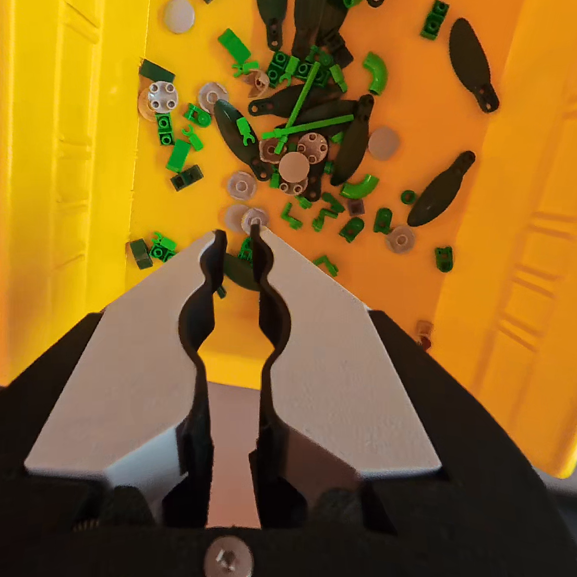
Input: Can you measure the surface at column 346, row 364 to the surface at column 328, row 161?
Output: 16.6 cm
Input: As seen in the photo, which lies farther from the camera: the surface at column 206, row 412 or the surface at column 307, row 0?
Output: the surface at column 307, row 0
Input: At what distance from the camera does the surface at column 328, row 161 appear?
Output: 22.7 cm
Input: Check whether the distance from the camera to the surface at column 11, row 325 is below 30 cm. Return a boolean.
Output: true
